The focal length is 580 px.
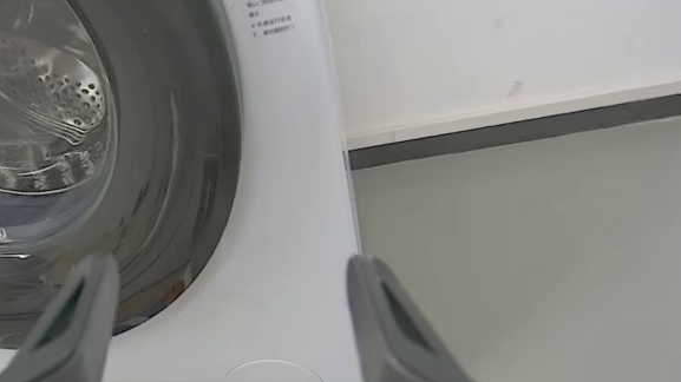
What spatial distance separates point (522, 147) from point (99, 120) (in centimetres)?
84.3

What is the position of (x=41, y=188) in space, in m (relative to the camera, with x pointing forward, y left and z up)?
(0.513, 0.282, 0.005)

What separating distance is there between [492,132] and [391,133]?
182 millimetres

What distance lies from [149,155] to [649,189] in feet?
2.715

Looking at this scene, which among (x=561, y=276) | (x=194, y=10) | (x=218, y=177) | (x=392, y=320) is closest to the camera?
(x=392, y=320)

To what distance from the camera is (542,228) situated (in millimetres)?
948

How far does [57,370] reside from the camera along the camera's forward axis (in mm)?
77

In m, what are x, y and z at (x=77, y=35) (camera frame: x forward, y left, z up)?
(0.425, 0.200, 0.121)

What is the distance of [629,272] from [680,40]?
1.516 ft

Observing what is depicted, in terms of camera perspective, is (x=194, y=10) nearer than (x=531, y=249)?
Yes

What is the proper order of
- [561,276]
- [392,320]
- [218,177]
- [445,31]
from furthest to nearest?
[445,31]
[561,276]
[218,177]
[392,320]

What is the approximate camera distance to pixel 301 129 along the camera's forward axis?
44.9cm

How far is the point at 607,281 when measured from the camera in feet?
2.755

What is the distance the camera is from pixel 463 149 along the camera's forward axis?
1151 millimetres

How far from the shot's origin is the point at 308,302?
1.796 ft

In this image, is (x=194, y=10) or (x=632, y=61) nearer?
(x=194, y=10)

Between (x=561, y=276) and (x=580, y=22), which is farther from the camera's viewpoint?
(x=580, y=22)

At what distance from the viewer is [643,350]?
0.738m

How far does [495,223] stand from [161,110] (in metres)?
0.688

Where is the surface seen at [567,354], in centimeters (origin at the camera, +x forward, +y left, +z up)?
(74.6, -26.6, -19.7)

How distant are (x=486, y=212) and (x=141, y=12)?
2.443ft

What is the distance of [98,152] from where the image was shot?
0.485m

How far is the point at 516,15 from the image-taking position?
3.396 ft
